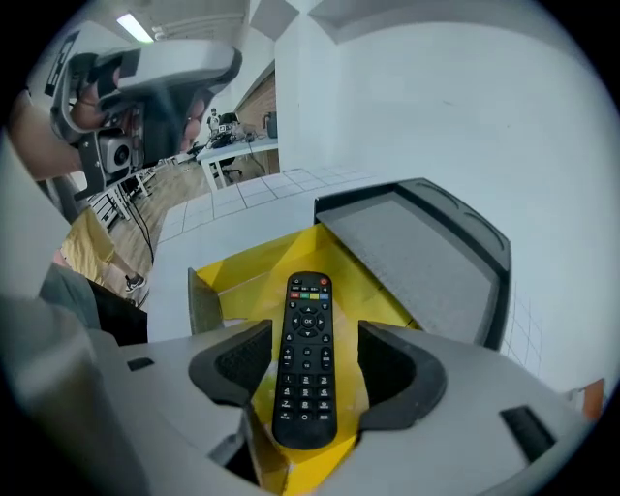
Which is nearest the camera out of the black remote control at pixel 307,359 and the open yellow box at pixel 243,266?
black remote control
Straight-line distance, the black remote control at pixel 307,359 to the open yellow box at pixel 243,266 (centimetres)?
11
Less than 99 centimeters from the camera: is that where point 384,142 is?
Yes.
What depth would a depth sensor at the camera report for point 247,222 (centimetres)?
25
